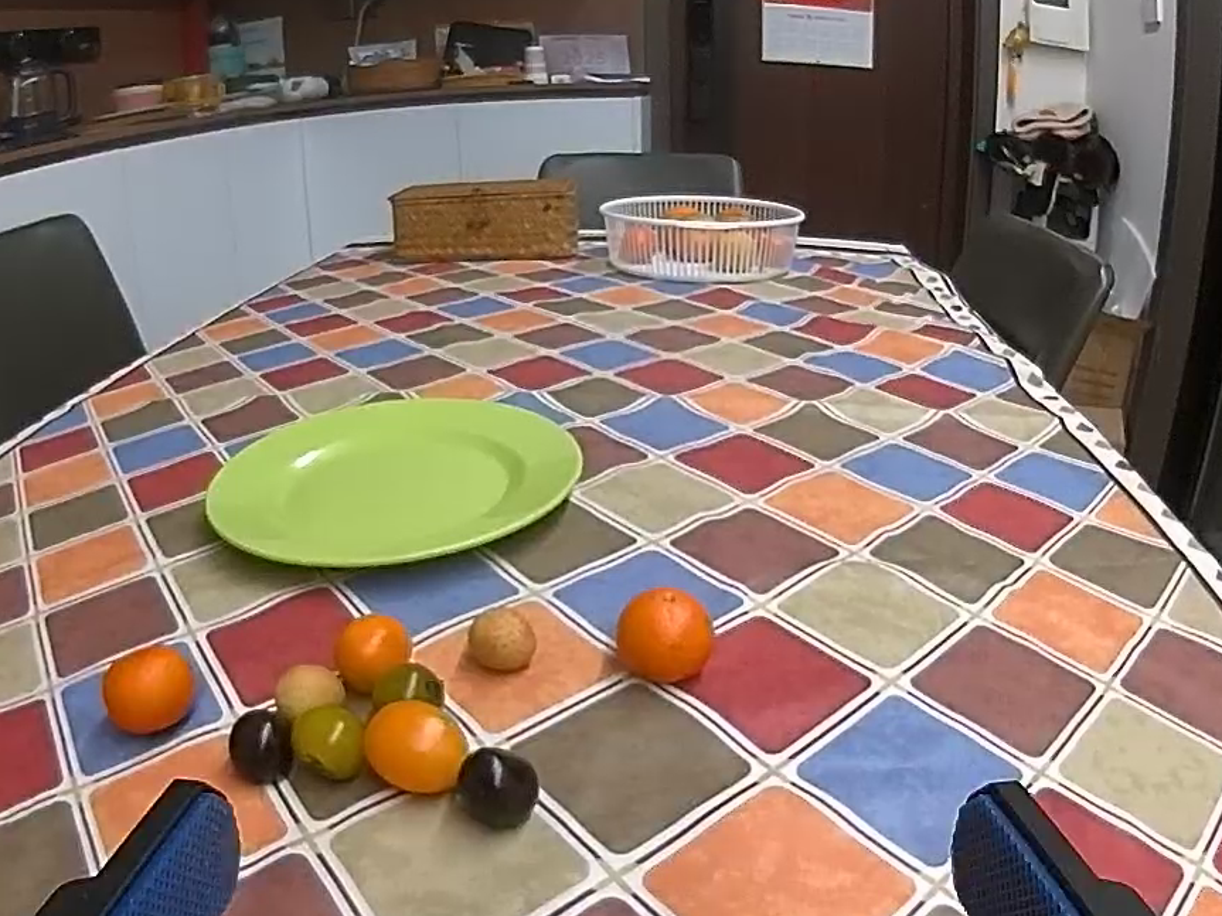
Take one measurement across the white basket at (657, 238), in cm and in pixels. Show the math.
Real span ≈ 23.4 cm
Edges: (606, 238), (796, 238)
Apparent span = 796 - 606 = 190 px
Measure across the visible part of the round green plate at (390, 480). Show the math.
Real span ≈ 21.9 cm
Edges: (207, 500), (581, 465)
Apparent span = √((581 - 207)² + (500 - 465)²) = 376 px
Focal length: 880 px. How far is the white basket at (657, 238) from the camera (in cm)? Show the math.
Distance = focal length × real span / apparent span = 880 × 23.4 / 190 = 108.4 cm
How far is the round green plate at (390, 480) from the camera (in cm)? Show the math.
Distance = focal length × real span / apparent span = 880 × 21.9 / 376 = 51.3 cm
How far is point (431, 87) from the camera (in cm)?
207.6
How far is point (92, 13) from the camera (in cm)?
161.7
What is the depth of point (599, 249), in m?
1.20
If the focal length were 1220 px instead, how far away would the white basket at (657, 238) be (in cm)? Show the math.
Distance = focal length × real span / apparent span = 1220 × 23.4 / 190 = 150.3 cm
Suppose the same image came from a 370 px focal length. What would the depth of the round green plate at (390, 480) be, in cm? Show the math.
Distance = focal length × real span / apparent span = 370 × 21.9 / 376 = 21.6 cm
